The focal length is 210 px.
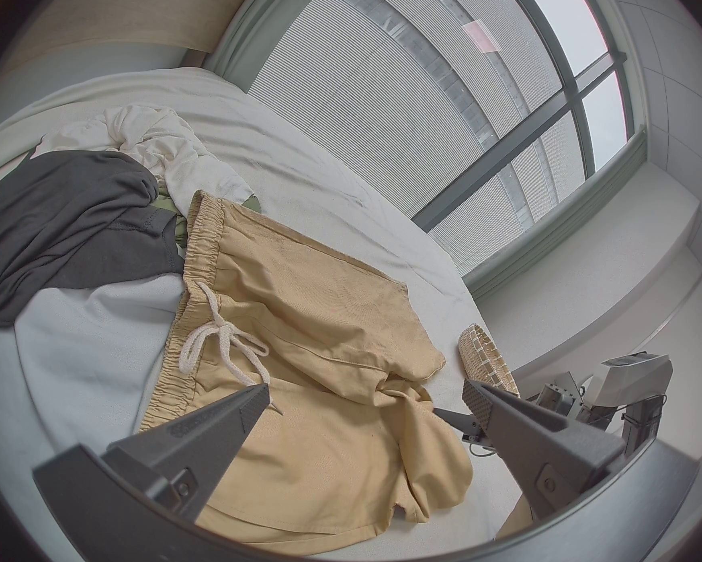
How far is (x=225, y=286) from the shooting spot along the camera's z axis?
175 millimetres

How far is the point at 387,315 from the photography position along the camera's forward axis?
0.404 meters

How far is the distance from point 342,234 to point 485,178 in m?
1.219

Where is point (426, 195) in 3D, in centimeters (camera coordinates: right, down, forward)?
(51.6, -59.2, 132.6)

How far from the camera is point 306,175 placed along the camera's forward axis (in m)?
0.554

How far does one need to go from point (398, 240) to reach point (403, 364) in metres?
0.576

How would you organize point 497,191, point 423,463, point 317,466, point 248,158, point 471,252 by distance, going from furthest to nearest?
point 471,252 > point 497,191 > point 248,158 > point 423,463 > point 317,466

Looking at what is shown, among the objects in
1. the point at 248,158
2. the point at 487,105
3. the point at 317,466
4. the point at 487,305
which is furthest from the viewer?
the point at 487,305

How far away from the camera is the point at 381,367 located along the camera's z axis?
0.236 metres

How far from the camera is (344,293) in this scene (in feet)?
1.169

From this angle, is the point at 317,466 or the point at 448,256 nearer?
the point at 317,466

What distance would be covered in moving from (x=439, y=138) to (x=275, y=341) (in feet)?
4.566

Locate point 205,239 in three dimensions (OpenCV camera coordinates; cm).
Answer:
(-13.7, -3.9, 17.1)

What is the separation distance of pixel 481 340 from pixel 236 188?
78.1cm

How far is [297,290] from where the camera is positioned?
276mm

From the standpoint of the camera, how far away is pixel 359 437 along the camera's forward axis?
212mm

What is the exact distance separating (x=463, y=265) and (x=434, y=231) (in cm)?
50.3

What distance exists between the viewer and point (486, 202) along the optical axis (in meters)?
1.244

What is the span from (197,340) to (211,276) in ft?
0.203

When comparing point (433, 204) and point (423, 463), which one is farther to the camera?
point (433, 204)

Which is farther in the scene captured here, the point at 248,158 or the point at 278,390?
the point at 248,158

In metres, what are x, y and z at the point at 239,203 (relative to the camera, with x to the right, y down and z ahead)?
(-0.165, -0.114, 0.277)

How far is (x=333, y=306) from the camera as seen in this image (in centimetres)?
31.8
